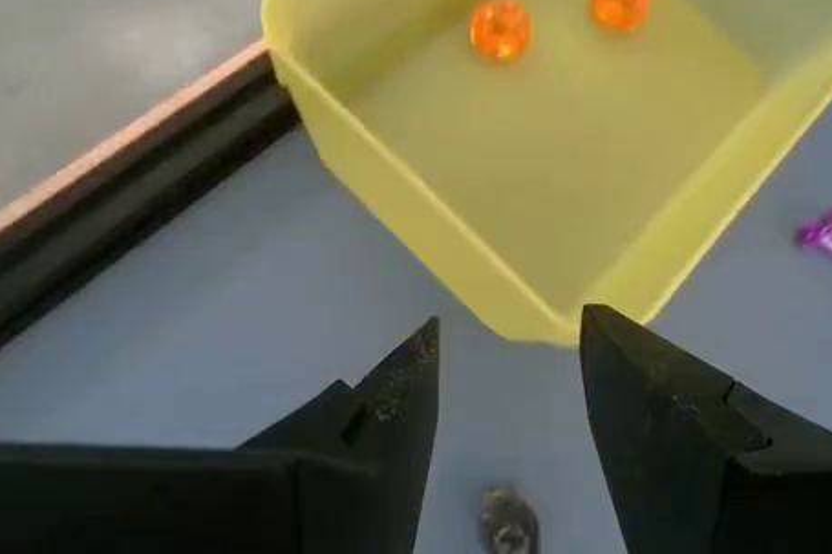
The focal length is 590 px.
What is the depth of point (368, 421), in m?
0.06
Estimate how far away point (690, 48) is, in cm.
24.6
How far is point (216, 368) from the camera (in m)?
0.18
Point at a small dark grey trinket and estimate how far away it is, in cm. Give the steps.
Position in the image: (500, 520)
Opposite edges: (480, 519), (536, 519)
Size in pixels = 536 - 480 = 56 px
True size ≈ 1.7 cm
Distance from the camera = focal length × true size / size in pixels = 590 × 1.7 / 56 = 17.9 cm
